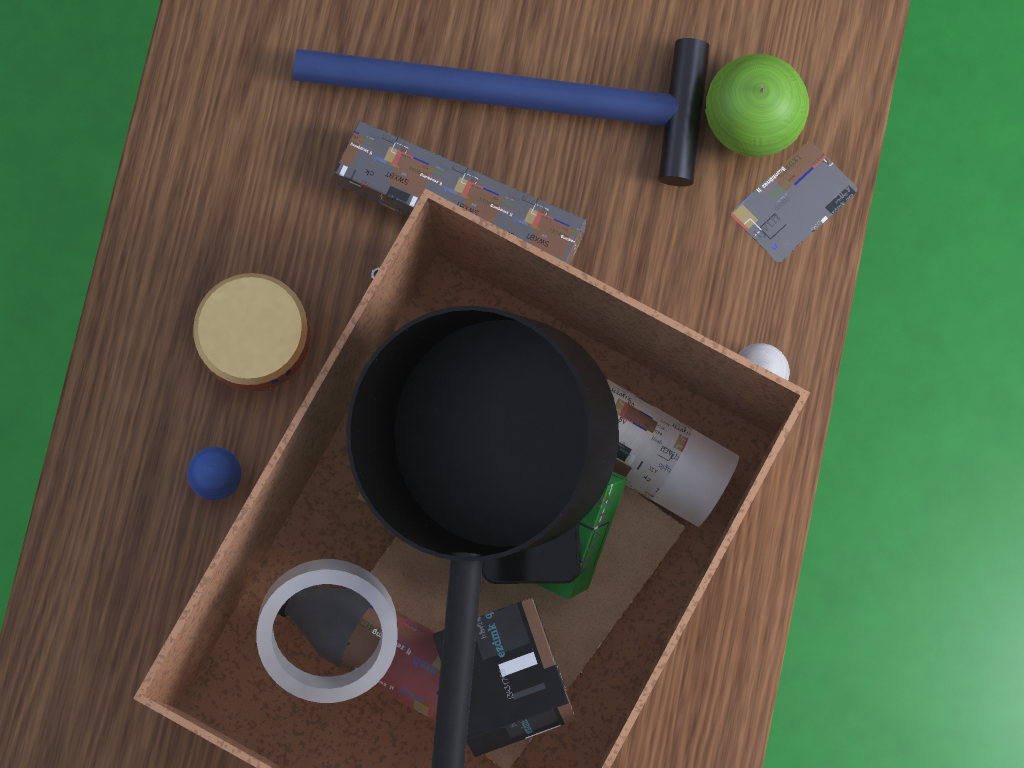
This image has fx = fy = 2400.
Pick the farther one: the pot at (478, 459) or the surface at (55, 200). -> the surface at (55, 200)
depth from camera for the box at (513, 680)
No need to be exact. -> around 5 ft
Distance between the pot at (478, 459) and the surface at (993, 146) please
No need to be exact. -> around 4 ft
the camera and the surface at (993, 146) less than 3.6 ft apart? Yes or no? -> no
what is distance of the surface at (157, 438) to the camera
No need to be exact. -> around 6 ft
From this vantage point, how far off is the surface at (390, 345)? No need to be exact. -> around 5 ft
